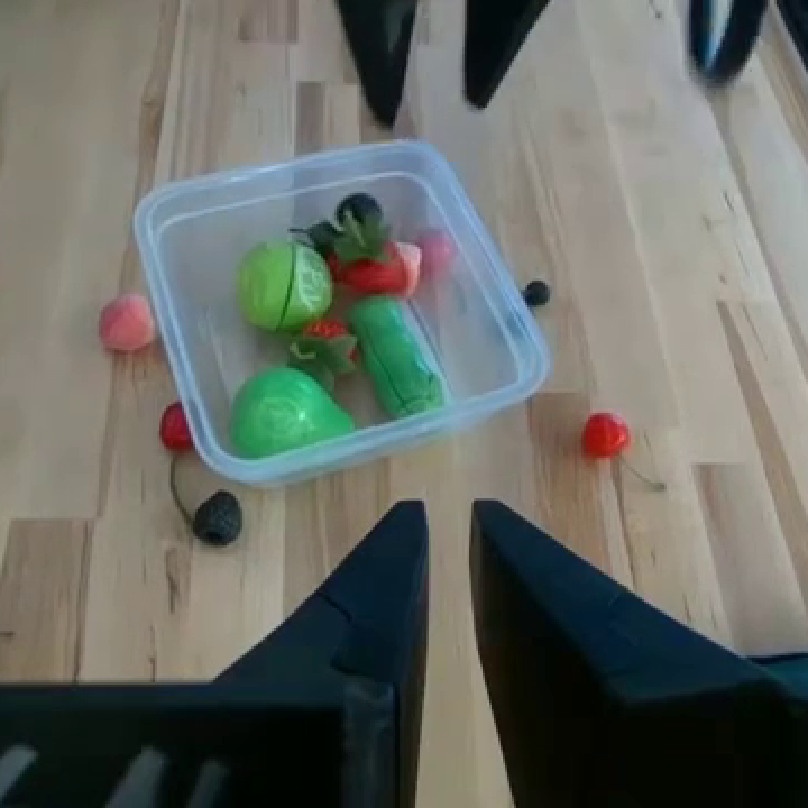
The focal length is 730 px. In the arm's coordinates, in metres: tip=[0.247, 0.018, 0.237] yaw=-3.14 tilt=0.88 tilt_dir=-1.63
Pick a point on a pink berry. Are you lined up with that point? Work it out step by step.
Pink berry: pixel (124, 322)
Going straight down, the gripper lands at: (358, 724)
Offset right in the image ~ -0.132 m
Offset up in the image ~ 0.195 m
Image right, in the arm's axes = (cos(yaw), sin(yaw)) = (cos(-3.14), sin(-3.14)) = (-1.000, -0.002)
Image up, in the arm's axes = (-sin(yaw), cos(yaw)) = (0.002, -1.000)
Move = offset right * image right + offset up * image up = -0.132 * (-1.000, -0.002) + 0.195 * (0.002, -1.000) = (0.132, -0.195) m
New position = tip + move = (0.247, 0.018) + (0.132, -0.195) = (0.379, -0.177) m
Length of the move = sqrt(0.132**2 + (-0.195)**2) = 0.235 m
Lined up (within 0.02 m)? 0.235 >= 0.02, so no
